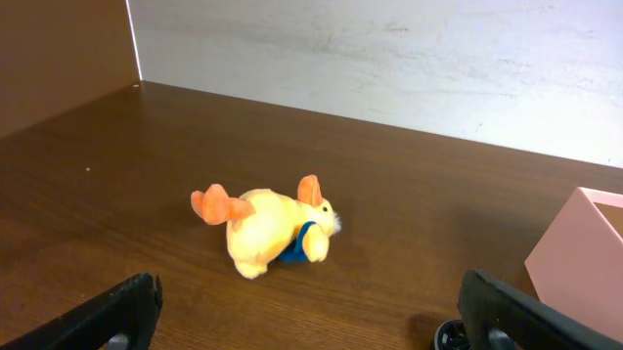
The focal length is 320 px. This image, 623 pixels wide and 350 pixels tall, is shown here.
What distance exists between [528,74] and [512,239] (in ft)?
1.000

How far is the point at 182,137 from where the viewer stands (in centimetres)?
50.9

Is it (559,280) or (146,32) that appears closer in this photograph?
(559,280)

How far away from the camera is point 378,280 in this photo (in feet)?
0.994

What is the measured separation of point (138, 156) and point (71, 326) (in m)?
0.436

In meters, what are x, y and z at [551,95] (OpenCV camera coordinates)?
(0.398, -0.133, 0.520)

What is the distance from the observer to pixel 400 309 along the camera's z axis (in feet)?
0.912

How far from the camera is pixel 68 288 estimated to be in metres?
0.268

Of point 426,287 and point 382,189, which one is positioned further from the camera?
point 382,189

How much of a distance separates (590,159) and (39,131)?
916 millimetres

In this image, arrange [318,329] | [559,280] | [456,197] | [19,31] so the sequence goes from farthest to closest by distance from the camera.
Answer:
[19,31], [456,197], [559,280], [318,329]

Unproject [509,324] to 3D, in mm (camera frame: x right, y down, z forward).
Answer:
(46, 35, 73)

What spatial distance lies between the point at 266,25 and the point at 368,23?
0.613 ft

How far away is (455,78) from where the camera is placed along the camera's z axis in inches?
21.50

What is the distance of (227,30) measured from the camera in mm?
611

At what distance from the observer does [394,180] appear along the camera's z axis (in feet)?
1.492

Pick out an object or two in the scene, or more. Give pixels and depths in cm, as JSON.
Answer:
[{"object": "pale wall", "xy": [389, 58], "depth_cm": 55.8}, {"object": "yellow plush toy", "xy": [270, 232], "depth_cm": 27.4}, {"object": "small black wheel", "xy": [450, 335], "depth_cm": 23.8}]

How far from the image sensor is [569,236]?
0.914 ft
